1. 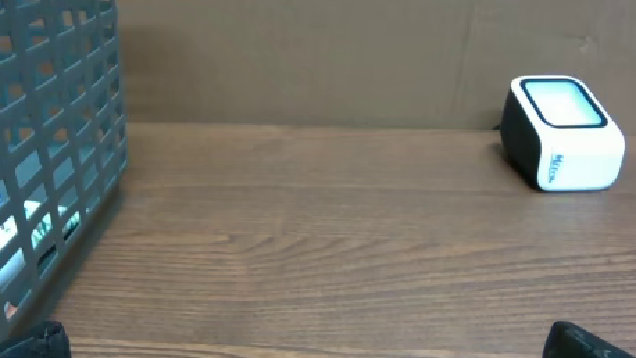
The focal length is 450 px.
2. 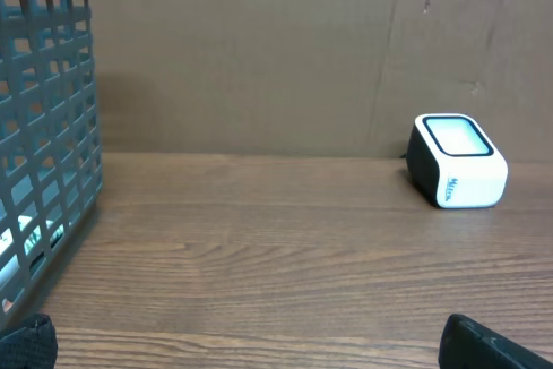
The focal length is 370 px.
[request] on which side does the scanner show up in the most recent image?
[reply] Right
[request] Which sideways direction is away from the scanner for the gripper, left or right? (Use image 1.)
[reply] Left
